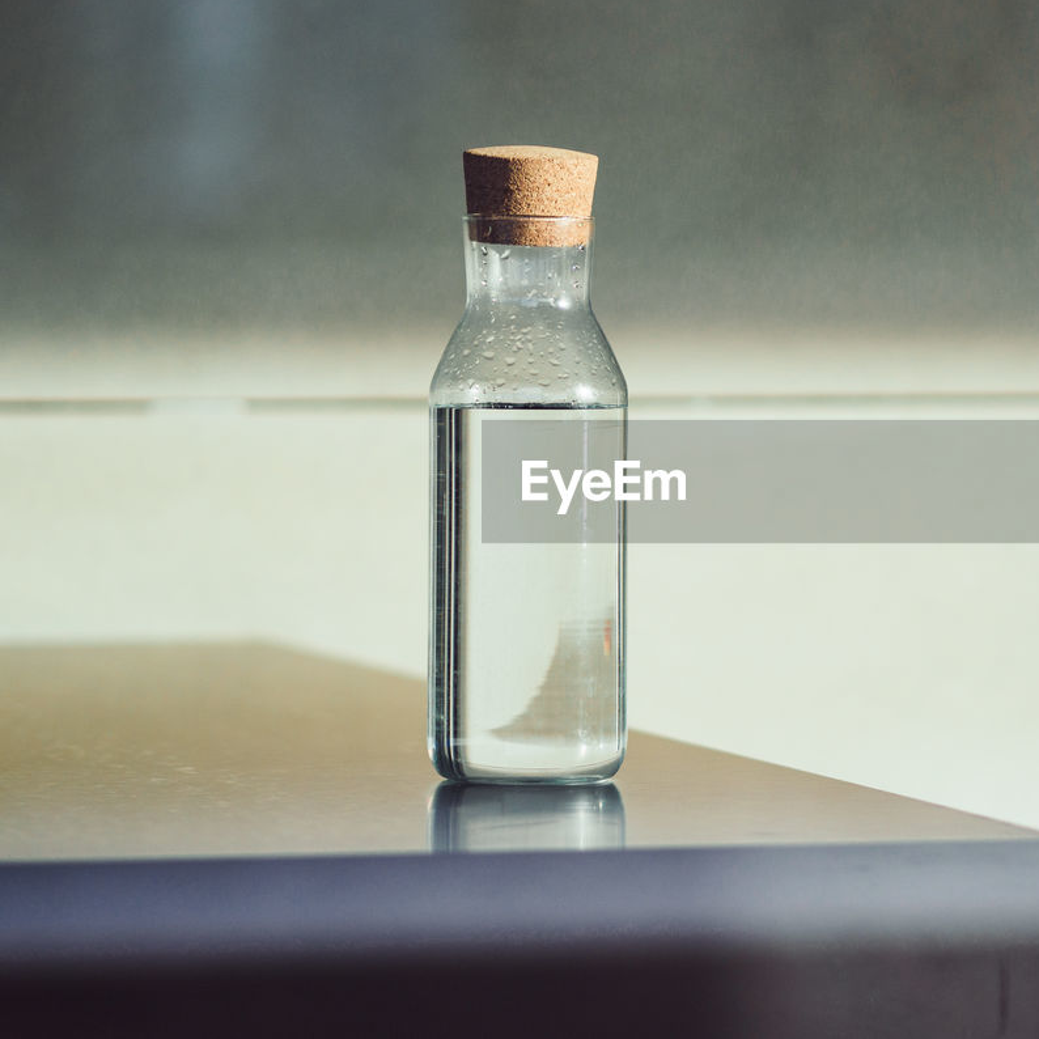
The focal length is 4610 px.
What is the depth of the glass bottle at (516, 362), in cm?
194.9
